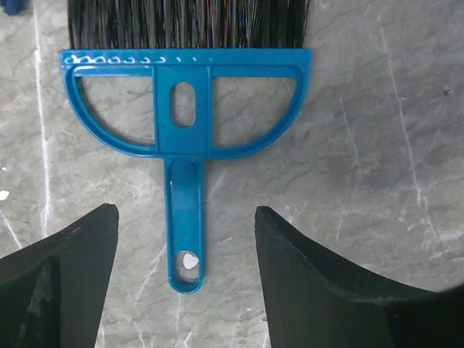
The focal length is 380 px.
How distant is the blue plastic hand brush at (185, 106) from the gripper fingertips in centimeters? -> 5.2 centimetres
